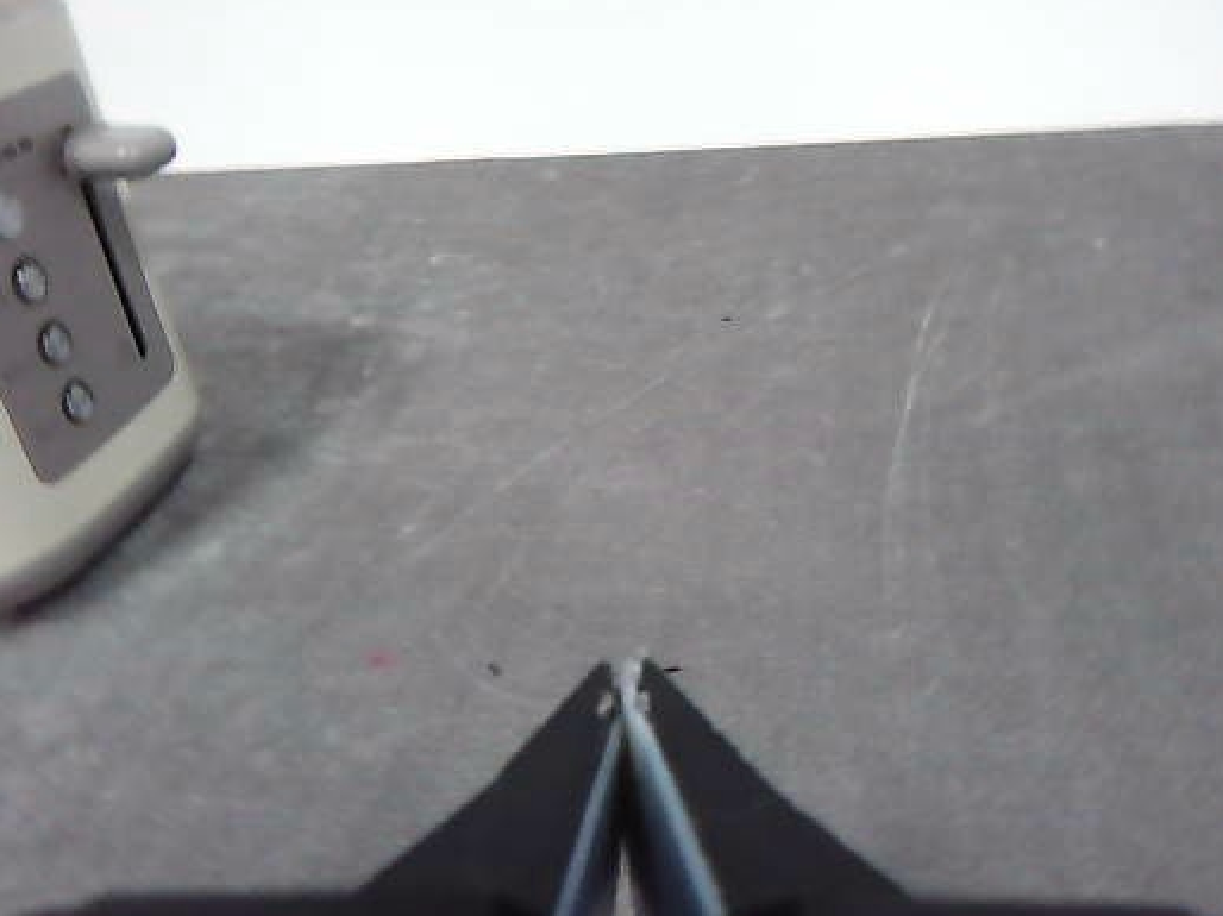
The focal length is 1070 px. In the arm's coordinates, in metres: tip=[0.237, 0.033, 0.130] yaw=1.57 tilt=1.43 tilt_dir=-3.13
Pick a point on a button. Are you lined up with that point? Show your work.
Button: at (29, 281)
Spot straight below the gripper: below the picture
Error right in the picture: about -0.182 m
Error up in the picture: about 0.224 m
Picture right, in the arm's axes = (cos(yaw), sin(yaw)) = (cos(1.57), sin(1.57)) = (0.001, 1.000)
Picture up, in the arm's axes = (-sin(yaw), cos(yaw)) = (-1.000, 0.001)
Move = error right * picture right + error up * picture up = -0.182 * (0.001, 1.000) + 0.224 * (-1.000, 0.001) = (-0.224, -0.182) m
Goal = tip + move = (0.237, 0.033) + (-0.224, -0.182) = (0.013, -0.149) m
Length of the move = sqrt((-0.224)^2 + (-0.182)^2) = 0.289 m
Lined up (within 0.02 m)? 0.289 >= 0.02, so no
